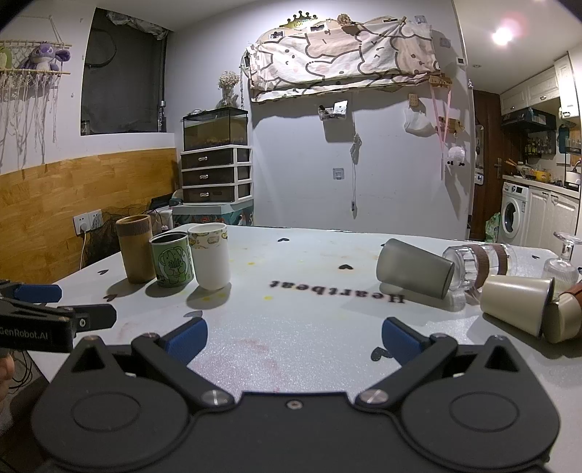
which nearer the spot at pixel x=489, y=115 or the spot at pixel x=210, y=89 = spot at pixel x=210, y=89
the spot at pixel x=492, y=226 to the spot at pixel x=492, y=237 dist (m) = 0.12
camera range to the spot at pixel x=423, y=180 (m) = 1.14
